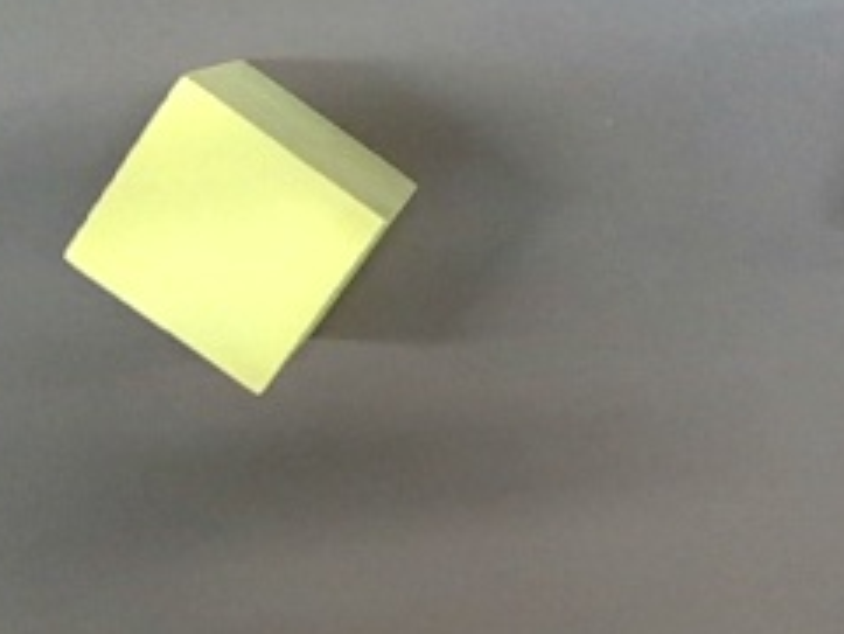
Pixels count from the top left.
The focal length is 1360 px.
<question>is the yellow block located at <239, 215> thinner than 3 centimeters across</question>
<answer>no</answer>
